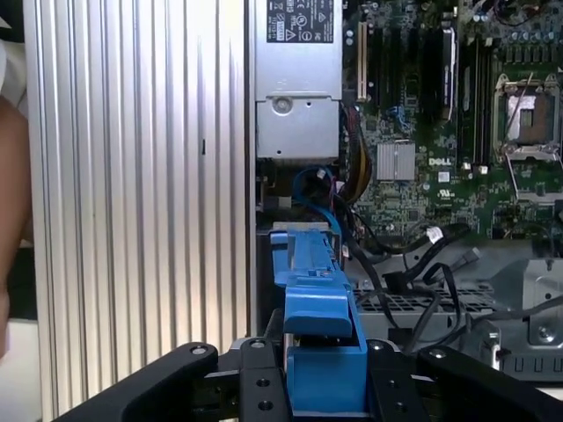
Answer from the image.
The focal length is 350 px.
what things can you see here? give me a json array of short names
["ridged metal panel", "power supply", "green circuit board", "heatsink", "cables", "blue plastic part", "black gripper", "person's arm"]

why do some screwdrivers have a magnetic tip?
it holds steel screws on the tip so they don't drop while you're placing them.

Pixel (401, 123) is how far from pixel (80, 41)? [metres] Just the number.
0.405

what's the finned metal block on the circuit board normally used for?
drawing heat away from a chip

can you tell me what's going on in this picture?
a black gripper is at a blue plastic part in front of an opened dell computer, with a ridged metal surface on the left and part of a person's arm at the edge.

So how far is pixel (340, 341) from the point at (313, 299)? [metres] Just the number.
0.017

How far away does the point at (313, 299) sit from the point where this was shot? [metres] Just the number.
0.112

